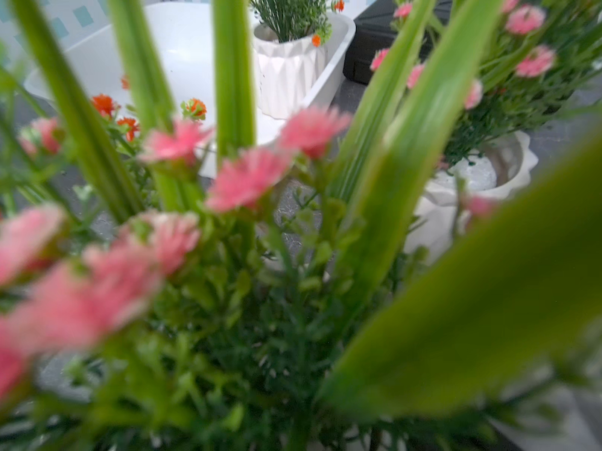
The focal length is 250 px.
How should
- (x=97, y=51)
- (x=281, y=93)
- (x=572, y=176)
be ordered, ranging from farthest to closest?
(x=97, y=51) > (x=281, y=93) > (x=572, y=176)

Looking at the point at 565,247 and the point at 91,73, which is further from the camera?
the point at 91,73

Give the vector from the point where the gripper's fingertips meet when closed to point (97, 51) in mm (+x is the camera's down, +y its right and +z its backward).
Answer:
(-275, -277, -228)

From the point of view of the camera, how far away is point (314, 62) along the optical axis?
0.280 meters

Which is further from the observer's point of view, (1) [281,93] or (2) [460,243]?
(1) [281,93]

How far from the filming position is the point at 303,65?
279 millimetres

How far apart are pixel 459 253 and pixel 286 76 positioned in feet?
0.969

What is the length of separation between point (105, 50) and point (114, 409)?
45.5 centimetres

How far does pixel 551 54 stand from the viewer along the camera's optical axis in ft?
0.307

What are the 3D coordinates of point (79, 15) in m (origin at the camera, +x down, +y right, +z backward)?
(-0.421, -0.476, -0.494)

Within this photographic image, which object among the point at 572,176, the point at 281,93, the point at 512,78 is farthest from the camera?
the point at 281,93

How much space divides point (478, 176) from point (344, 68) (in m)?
0.247

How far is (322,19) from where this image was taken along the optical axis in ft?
0.806

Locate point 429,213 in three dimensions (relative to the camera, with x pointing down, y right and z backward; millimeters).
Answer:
(-7, 80, -167)

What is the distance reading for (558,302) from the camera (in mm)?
39

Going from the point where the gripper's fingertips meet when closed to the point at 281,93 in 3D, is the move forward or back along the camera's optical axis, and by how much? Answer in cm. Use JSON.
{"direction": "forward", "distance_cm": 20.4}

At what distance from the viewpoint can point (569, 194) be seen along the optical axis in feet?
0.117

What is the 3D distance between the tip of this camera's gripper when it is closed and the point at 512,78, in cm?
14.7

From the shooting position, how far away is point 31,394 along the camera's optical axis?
1.68 inches

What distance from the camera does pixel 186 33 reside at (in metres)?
0.408

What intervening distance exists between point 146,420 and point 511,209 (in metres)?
0.081

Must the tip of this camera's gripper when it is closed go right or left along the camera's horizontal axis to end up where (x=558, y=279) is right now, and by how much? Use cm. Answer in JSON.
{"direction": "right", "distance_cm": 4.3}

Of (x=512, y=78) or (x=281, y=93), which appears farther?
(x=281, y=93)

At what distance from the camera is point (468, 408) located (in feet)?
0.223

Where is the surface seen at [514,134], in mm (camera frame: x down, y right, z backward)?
(-53, 132, -168)

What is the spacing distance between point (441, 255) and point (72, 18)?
0.789 metres

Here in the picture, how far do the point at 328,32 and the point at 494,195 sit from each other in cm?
21.5
